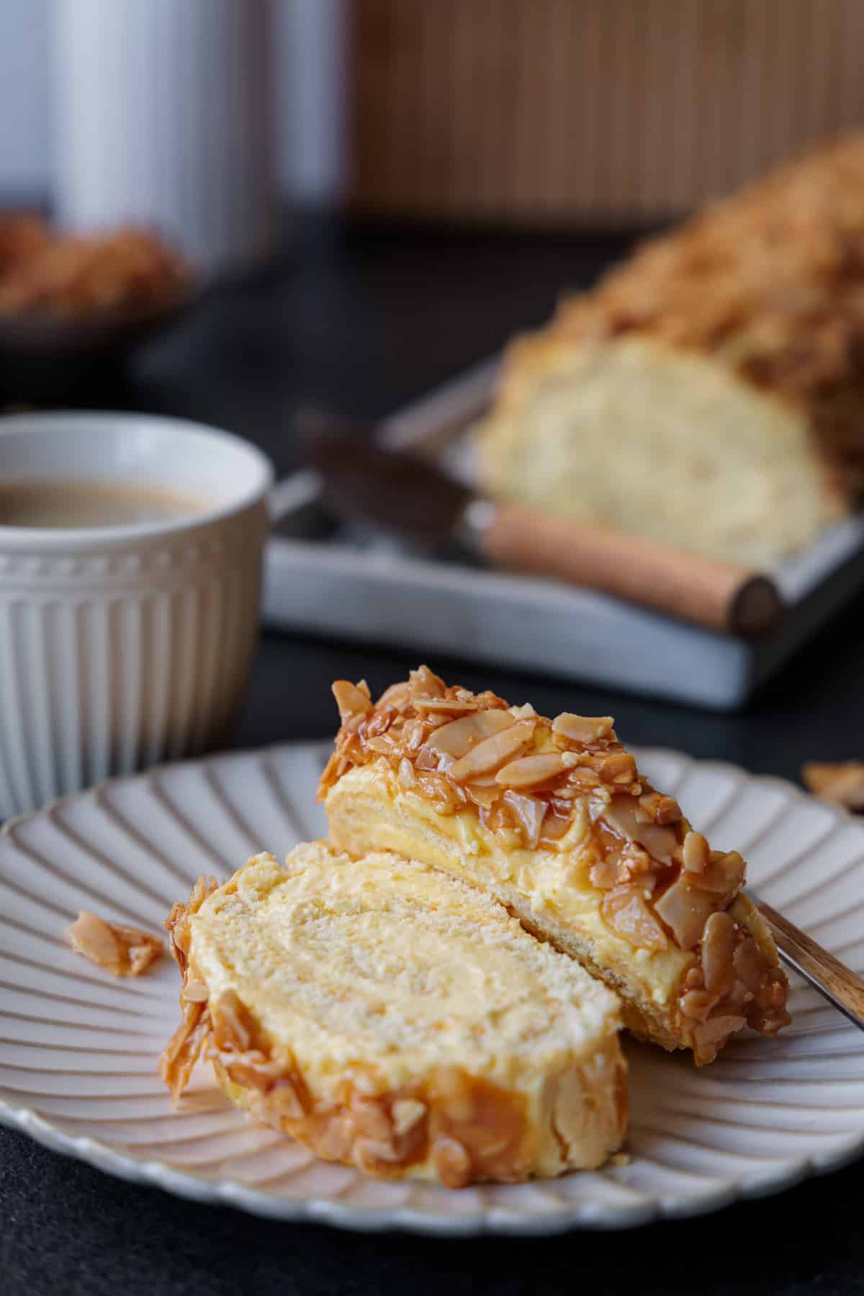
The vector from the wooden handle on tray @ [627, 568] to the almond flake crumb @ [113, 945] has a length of 23.5 centimetres.
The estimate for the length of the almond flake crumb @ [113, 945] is 1.9 centimetres.
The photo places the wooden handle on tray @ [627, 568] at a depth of 69.2 centimetres.
